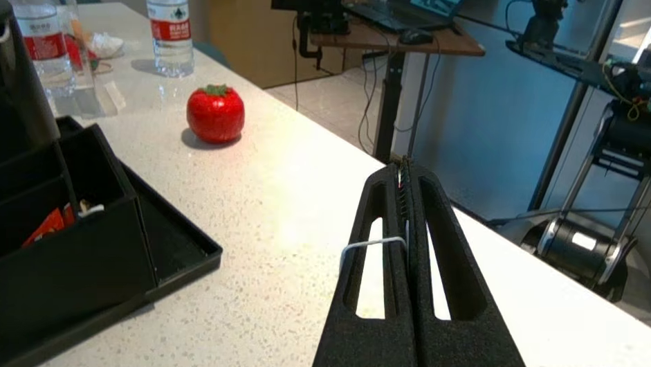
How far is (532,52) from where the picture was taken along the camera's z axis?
1179mm

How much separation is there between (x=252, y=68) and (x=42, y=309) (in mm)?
2717

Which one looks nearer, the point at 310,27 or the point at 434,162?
the point at 310,27

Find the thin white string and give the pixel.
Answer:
[369, 243]

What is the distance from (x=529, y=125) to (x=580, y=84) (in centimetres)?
21.5

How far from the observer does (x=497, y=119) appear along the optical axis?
1.586 meters

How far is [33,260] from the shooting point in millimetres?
322

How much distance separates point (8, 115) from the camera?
43.9cm

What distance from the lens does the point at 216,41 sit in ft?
8.867

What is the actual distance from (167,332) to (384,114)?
4.339 ft

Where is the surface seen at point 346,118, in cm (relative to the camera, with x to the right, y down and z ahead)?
(12.9, -39.2, 267.0)

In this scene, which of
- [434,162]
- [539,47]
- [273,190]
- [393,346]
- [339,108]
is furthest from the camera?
[339,108]

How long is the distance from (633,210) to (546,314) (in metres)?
0.856

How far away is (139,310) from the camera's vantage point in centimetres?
38.7

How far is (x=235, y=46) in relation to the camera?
2788 mm

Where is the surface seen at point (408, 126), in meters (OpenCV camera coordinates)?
(0.366, -0.252, 1.936)

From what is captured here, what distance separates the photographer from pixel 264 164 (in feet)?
1.935

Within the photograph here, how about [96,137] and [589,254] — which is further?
[589,254]
